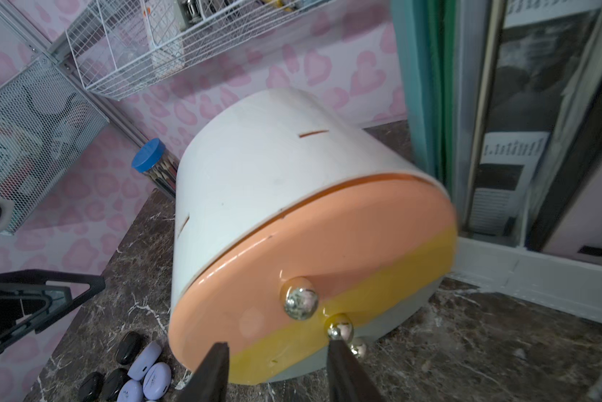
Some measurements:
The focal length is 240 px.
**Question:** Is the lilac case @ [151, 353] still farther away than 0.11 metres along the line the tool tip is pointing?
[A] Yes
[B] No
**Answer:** [A]

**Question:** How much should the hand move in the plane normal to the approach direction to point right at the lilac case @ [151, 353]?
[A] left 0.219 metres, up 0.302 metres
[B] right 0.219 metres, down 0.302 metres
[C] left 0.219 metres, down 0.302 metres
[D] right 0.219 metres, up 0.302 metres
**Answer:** [C]

